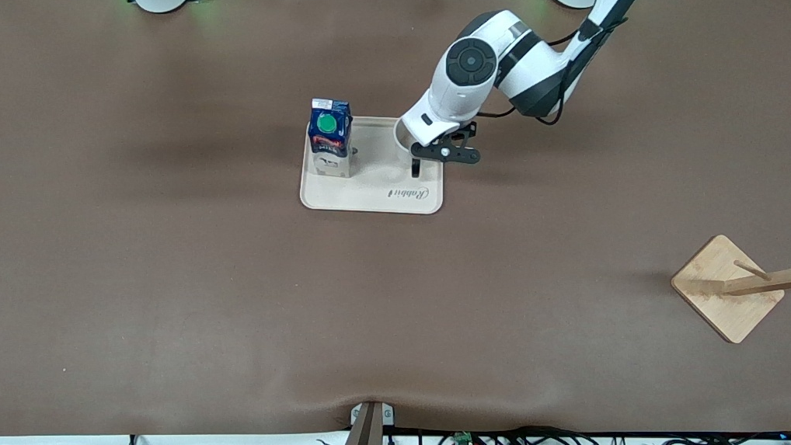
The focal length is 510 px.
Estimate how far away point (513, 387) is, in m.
0.964
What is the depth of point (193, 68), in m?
1.229
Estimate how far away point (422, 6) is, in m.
1.274
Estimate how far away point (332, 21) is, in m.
1.254
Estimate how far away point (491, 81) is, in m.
0.699
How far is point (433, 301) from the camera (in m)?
1.027
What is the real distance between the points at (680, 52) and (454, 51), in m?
0.826
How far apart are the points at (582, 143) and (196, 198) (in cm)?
86.0
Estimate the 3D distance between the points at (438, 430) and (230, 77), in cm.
87.8
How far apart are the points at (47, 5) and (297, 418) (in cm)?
116.6
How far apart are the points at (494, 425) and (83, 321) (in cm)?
82.4
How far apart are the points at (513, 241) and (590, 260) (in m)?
0.156
